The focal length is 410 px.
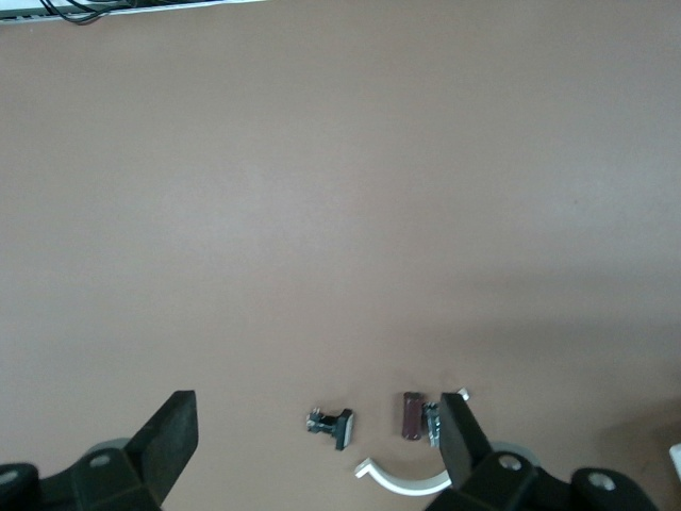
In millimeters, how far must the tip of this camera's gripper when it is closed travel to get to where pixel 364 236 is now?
447

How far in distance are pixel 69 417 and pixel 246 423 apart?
0.294 meters

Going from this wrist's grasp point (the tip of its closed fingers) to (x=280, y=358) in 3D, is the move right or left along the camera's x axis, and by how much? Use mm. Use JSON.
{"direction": "left", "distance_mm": 85}

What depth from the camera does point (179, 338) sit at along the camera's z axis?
0.636 meters

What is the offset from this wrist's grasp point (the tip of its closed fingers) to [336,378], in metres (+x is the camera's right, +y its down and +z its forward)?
(0.000, 0.114, 0.449)

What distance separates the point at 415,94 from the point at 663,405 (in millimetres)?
554

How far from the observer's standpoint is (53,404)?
66.2 centimetres

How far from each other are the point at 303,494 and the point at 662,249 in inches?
24.59

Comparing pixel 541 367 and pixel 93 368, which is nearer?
pixel 541 367

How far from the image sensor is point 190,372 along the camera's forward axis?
63.6 centimetres

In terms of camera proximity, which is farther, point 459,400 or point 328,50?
point 328,50

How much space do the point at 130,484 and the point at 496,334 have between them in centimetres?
56.1

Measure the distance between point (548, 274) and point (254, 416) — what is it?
18.90 inches

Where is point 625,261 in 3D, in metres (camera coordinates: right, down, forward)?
(0.388, 0.002, 0.564)

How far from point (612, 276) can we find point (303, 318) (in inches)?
17.28

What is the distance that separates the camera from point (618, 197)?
0.561 metres

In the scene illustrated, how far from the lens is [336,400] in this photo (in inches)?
24.20

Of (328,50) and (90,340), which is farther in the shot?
(90,340)

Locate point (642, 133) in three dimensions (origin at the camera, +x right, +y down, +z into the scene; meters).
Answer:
(0.405, -0.172, 0.554)

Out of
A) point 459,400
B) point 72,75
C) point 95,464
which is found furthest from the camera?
point 72,75

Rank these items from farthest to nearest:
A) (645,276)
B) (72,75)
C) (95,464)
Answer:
(72,75), (645,276), (95,464)

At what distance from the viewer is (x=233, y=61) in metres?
0.606

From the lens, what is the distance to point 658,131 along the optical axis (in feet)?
1.811

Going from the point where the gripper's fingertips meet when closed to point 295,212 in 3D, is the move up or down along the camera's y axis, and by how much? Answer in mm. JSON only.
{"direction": "up", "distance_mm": 132}

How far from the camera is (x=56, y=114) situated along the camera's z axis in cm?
63.7

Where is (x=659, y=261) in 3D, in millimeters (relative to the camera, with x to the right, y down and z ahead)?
(432, 2, 559)

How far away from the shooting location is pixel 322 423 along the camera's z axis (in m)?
0.600
